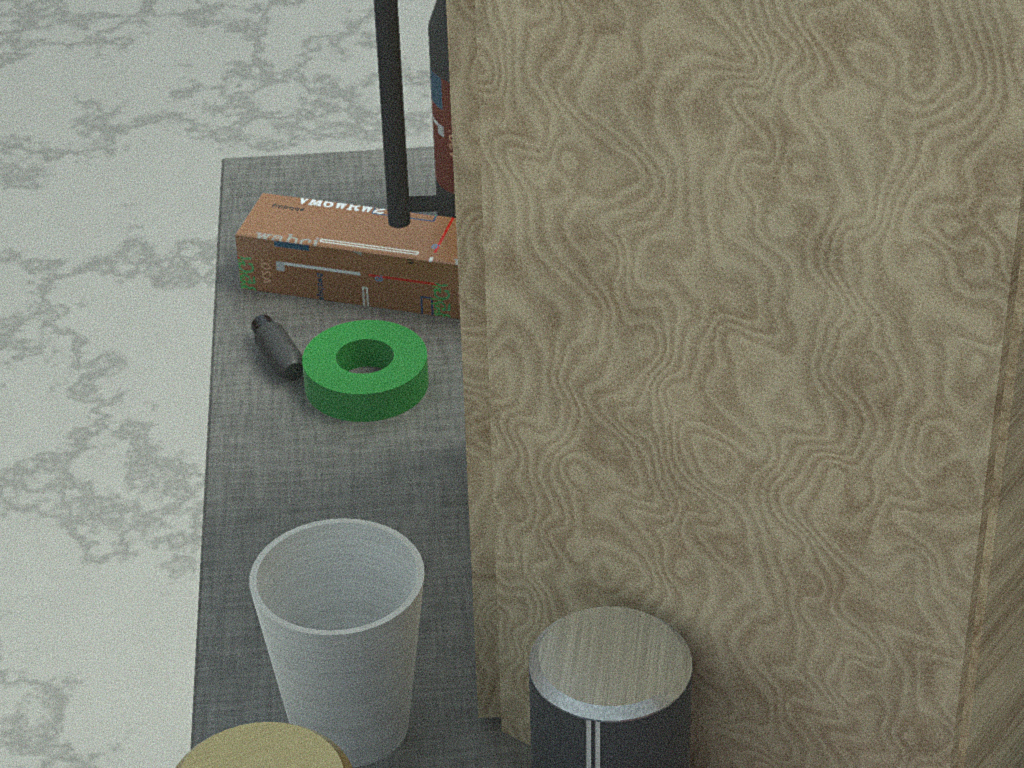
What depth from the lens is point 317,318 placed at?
136.1cm

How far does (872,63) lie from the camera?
77.5 centimetres

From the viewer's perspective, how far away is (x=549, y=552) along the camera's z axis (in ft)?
3.305

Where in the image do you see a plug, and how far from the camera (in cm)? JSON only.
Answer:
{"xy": [277, 348], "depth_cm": 131.0}

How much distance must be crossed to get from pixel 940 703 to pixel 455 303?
0.511 metres

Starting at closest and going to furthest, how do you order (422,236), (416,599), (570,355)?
(570,355) → (416,599) → (422,236)

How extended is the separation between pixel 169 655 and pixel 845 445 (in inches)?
61.30

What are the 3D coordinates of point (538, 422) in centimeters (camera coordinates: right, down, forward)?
(1.1, 1.6, 96.8)

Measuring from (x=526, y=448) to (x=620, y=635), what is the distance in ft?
0.282

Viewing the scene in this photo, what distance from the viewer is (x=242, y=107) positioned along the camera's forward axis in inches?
125.24

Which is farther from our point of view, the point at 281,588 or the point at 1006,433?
the point at 281,588

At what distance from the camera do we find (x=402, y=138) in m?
1.117

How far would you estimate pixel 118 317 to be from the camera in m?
2.799

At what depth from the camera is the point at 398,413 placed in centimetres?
128.6

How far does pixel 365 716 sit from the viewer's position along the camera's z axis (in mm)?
1056

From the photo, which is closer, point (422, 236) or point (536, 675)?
point (536, 675)

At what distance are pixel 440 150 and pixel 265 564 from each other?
1.290ft

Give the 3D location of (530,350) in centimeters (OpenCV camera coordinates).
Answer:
(0.7, -1.3, 94.9)
